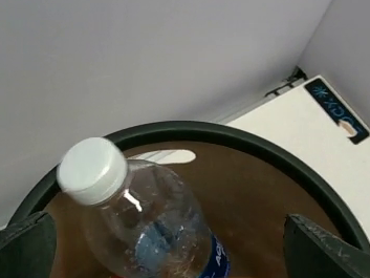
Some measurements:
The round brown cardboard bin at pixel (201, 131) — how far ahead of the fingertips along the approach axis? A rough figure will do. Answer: The approach depth from the fingertips to the round brown cardboard bin at pixel (201, 131) is about 3 in.
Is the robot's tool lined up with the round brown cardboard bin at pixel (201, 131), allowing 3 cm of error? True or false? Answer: false
